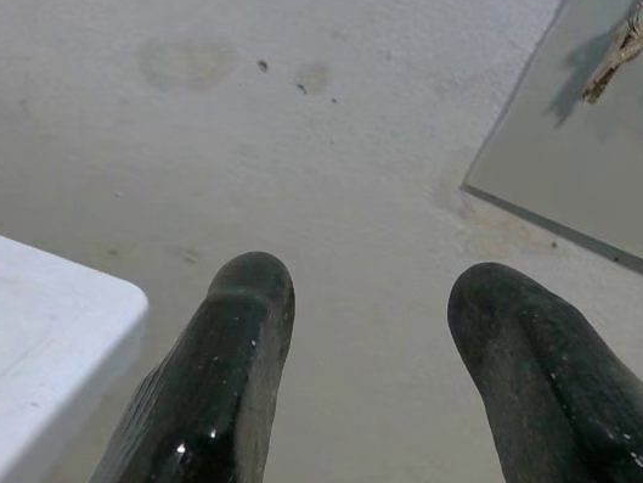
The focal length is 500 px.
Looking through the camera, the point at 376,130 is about 388 millimetres away.
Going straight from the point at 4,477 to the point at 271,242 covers 261 millimetres.
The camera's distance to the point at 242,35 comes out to 373 millimetres.
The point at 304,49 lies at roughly 372 millimetres from the camera.
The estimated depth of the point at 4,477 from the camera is 215 millimetres.
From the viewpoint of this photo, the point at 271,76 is 382 millimetres away.
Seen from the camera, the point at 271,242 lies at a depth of 438 millimetres.
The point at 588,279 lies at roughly 410 millimetres from the camera.
